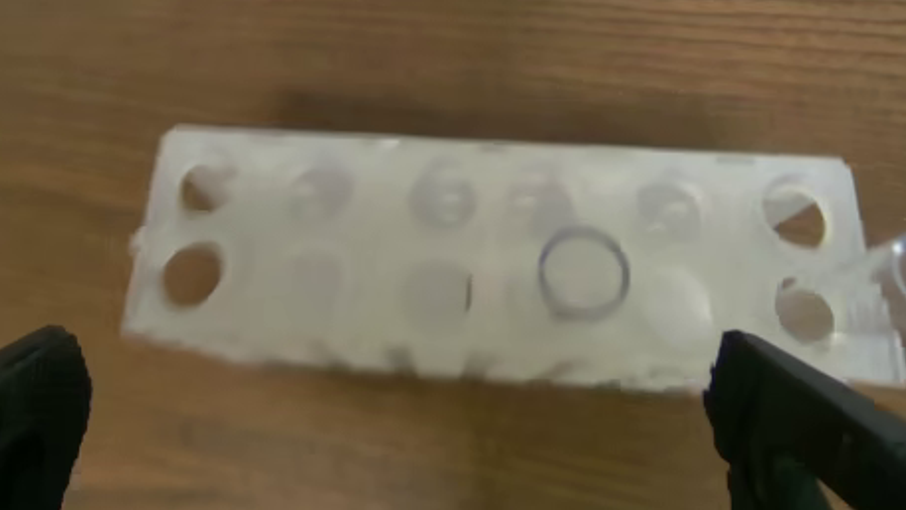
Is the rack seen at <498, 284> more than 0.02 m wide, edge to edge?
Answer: yes
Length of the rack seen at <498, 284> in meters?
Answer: 0.173
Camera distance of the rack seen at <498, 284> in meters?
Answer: 0.163
